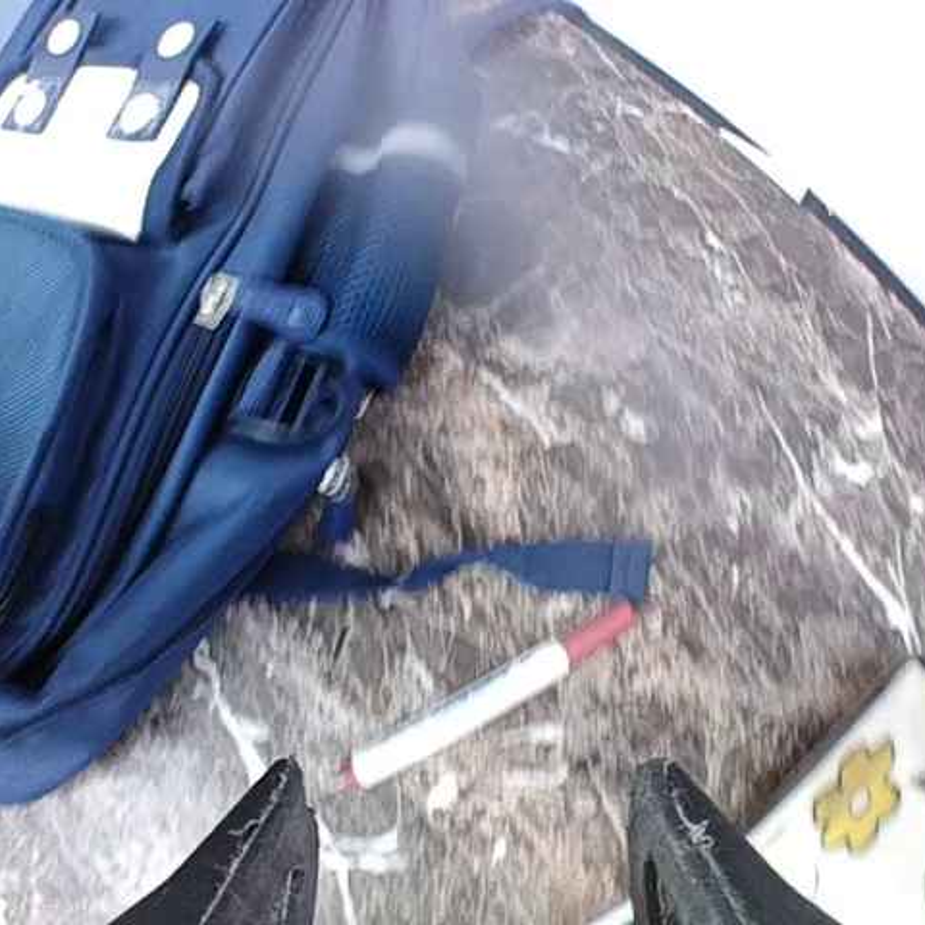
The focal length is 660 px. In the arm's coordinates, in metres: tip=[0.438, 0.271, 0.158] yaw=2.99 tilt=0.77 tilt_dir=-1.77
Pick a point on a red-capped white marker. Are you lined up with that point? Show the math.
Red-capped white marker: pixel (486, 698)
Going straight down, the gripper lands at: (458, 729)
Offset right in the image ≈ 0.010 m
Offset up in the image ≈ 0.012 m
Image right, in the arm's axes = (cos(yaw), sin(yaw)) = (cos(2.99), sin(2.99)) = (-0.989, 0.151)
Image up, in the arm's axes = (-sin(yaw), cos(yaw)) = (-0.151, -0.989)
Move = offset right · image right + offset up · image up = 0.010 · (-0.989, 0.151) + 0.012 · (-0.151, -0.989) = (-0.012, -0.010) m
Goal = tip + move = (0.438, 0.271) + (-0.012, -0.010) = (0.426, 0.261) m
Distance to move = √((-0.012)² + (-0.010)²) = 0.016 m
Lined up (within 0.02 m)? 0.016 < 0.02, so yes
